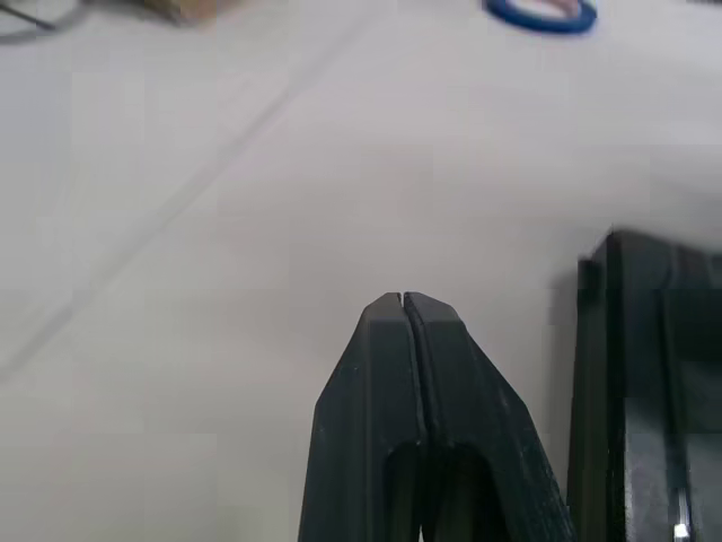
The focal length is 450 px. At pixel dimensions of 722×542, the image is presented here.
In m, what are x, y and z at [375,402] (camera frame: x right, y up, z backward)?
(0.002, -0.018, -0.061)

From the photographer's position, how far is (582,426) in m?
0.165

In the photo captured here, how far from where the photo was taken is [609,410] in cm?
15.7

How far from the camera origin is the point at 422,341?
70 millimetres

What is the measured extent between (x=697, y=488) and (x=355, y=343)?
139 millimetres

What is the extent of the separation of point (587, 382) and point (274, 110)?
255 millimetres

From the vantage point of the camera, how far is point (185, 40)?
14.24 inches

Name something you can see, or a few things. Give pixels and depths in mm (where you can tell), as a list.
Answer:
- tape (540,15)
- case (653,384): 163 mm

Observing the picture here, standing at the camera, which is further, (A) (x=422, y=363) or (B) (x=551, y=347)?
(B) (x=551, y=347)

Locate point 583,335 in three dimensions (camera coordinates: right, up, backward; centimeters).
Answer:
(9.8, -2.7, -19.3)

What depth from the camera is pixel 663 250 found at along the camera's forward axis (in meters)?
0.210

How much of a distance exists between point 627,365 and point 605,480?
4.7 centimetres

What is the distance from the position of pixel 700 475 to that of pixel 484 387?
13.1 cm

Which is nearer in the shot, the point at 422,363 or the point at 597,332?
the point at 422,363

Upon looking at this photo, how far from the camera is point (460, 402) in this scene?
2.40 inches

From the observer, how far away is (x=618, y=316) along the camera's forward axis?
18.1 centimetres

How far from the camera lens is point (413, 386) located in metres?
0.063

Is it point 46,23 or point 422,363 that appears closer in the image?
point 422,363
